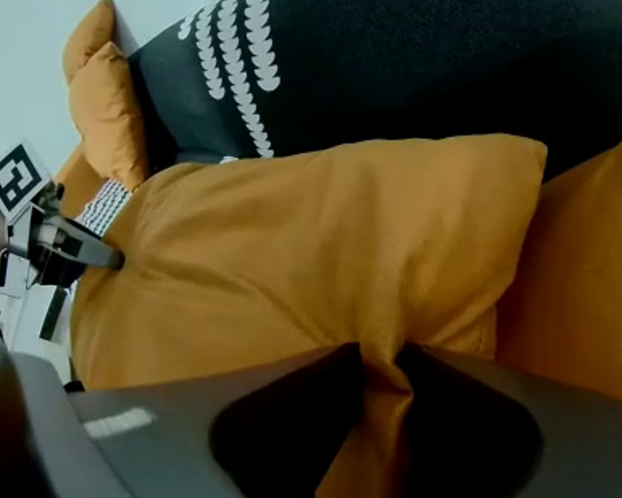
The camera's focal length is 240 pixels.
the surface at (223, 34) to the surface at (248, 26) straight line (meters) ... 0.05
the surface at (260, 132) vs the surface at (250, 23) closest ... surface at (250, 23)
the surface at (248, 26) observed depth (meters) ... 0.23
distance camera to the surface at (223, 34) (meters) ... 0.25
